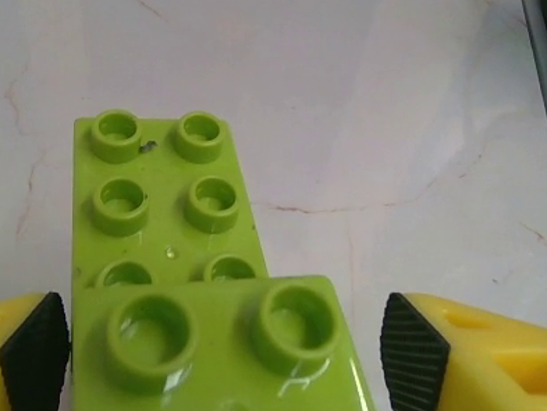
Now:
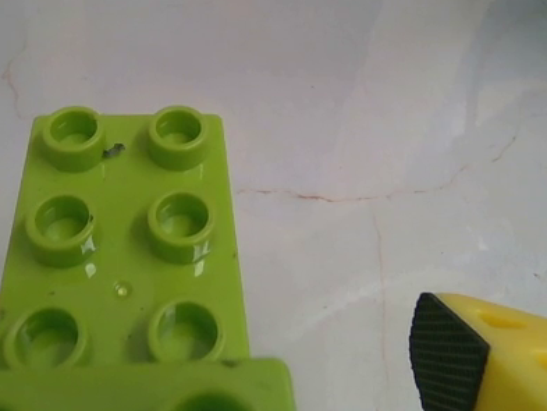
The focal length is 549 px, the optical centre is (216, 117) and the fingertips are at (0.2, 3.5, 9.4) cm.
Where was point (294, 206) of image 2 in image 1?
[273, 216]
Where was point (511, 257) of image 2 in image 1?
[473, 264]
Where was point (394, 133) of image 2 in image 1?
[373, 151]
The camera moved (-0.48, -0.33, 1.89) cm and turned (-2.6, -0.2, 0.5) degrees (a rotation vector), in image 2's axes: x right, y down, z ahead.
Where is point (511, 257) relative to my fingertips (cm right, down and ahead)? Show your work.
Same point in image 1: (473, 264)
Lens distortion: small
With the camera's turn undone = (473, 264) rotated by (2.6, 0.2, -0.5) degrees = (474, 236)
Disparity in x = 474 − 511 = -37 px
Pixels from centre = 474 − 216 = 258 px
Depth = (focal length × move right − pixels from centre × move ahead) ÷ disparity = (549 × (-0.48) − 258 × 1.89) ÷ (-37) = (-263.52 − 487.62) ÷ (-37) = -751.14 ÷ (-37) = 20.3 cm
Right of the camera = (x − centre x) × depth ÷ focal length = (511 − 216) × 20.3 ÷ 549 = 10.9 cm
Down from the camera = (y − centre y) × depth ÷ focal length = (257 − 117) × 20.3 ÷ 549 = 5.2 cm
From the fingertips = (right, down, depth) − fingertips = (10.9, 5.2, 20.3) − (0.2, 3.5, 9.4) = (10.7, 1.7, 10.9) cm
Would closing now pinch that exact spot? no
